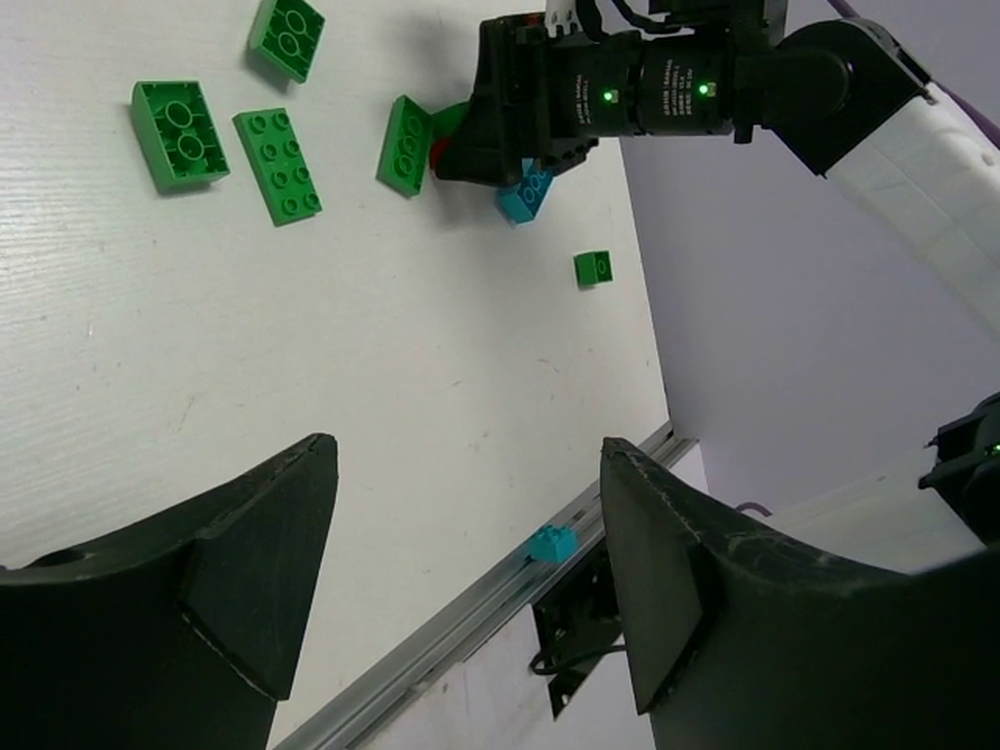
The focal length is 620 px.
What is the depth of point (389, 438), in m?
0.43
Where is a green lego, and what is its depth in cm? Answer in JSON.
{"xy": [266, 132], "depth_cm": 35.6}
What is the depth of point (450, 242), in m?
0.48
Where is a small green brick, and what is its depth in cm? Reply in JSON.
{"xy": [591, 264], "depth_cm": 61.3}
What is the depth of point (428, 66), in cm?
47.0
